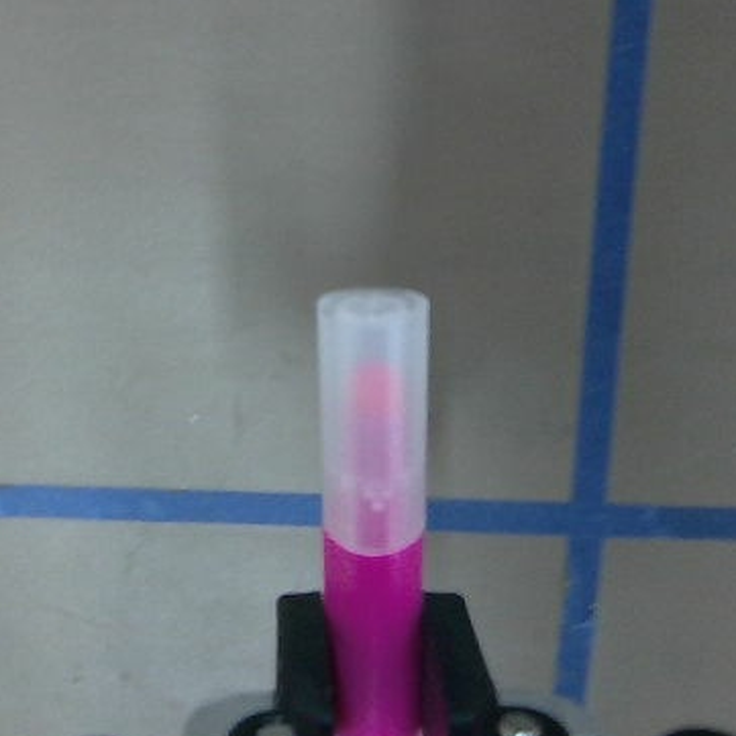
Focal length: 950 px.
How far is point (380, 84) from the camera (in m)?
0.250
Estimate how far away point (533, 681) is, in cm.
28.1
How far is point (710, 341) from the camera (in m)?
0.259
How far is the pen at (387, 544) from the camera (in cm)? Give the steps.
Actual span ≈ 1.5 cm
Edges: (325, 544), (421, 544)
Apparent span = 421 − 325 = 96 px
Distance = focal length × actual span / apparent span = 950 × 1.5 / 96 = 14.8 cm
